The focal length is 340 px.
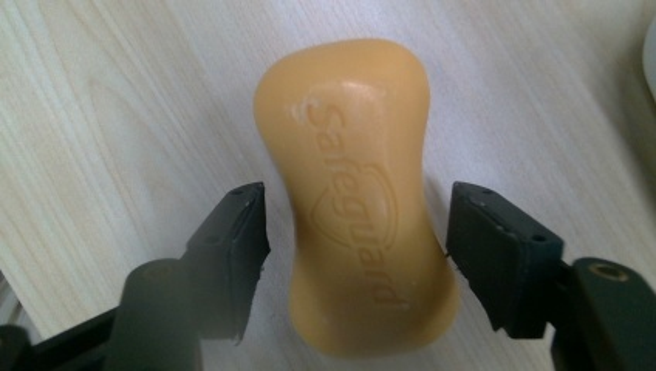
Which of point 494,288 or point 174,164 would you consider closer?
point 494,288

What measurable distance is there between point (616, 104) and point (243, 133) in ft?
0.413

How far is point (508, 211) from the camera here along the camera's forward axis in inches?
3.01

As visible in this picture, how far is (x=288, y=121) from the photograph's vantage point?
8.8cm

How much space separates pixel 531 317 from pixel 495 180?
0.057 meters

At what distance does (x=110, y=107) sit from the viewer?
12.1 centimetres

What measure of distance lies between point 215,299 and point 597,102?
130 mm

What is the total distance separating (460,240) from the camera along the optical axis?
87 millimetres

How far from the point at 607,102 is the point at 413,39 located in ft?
0.221

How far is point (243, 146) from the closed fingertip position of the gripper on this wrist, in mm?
44

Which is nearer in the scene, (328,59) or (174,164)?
(328,59)

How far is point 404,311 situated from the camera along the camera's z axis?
8.0 cm

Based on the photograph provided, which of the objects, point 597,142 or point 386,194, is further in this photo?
point 597,142

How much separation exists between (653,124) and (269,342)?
5.96 inches

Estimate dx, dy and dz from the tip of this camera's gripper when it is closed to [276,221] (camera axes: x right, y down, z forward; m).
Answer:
(-0.027, 0.007, 0.008)

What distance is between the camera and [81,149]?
0.404 ft

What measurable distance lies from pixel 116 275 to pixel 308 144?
97mm

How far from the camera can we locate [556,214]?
4.50 inches

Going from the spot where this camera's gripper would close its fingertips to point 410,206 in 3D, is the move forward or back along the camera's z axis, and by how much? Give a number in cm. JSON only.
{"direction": "back", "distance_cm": 3.5}

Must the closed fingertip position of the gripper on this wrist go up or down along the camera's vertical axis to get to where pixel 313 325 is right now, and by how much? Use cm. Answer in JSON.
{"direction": "down", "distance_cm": 2.9}

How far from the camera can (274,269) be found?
0.122 metres

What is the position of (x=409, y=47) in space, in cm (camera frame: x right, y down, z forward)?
(2.8, -4.7, 11.3)

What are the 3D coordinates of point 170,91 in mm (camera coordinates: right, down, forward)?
(-56, -33, 120)

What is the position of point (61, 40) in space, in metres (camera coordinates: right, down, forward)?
(-0.096, -0.052, 0.121)

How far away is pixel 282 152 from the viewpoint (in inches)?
3.10
